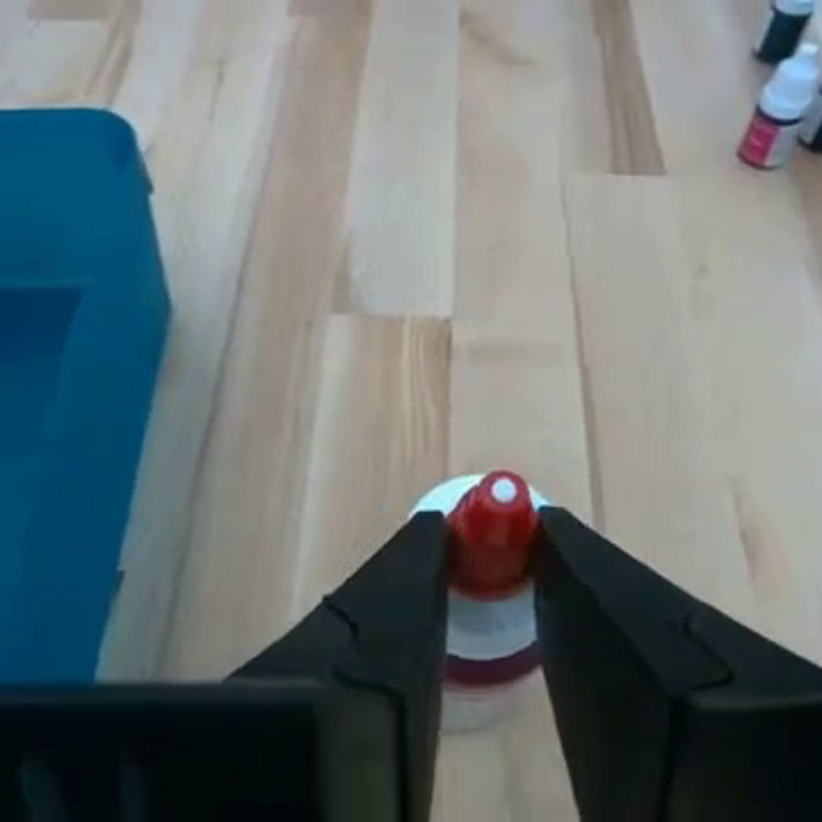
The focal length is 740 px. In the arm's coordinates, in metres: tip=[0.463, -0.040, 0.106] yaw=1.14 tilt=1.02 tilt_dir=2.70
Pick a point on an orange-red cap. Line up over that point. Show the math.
Orange-red cap: pixel (492, 521)
Spot straight below the gripper: (495, 546)
Error right in the picture ≈ -0.001 m
Error up in the picture ≈ -0.002 m
Picture right, in the arm's axes = (cos(yaw), sin(yaw)) = (cos(1.14), sin(1.14)) = (0.418, 0.909)
Picture up, in the arm's axes = (-sin(yaw), cos(yaw)) = (-0.909, 0.418)
Move = error right · picture right + error up · picture up = -0.001 · (0.418, 0.909) + (-0.002) · (-0.909, 0.418) = (0.001, -0.002) m
Goal = tip + move = (0.463, -0.040) + (0.001, -0.002) = (0.464, -0.042) m
Distance to move = √(0.001² + (-0.002)²) = 0.002 m
Lined up before the move (within 0.02 m)? 0.002 < 0.02, so yes
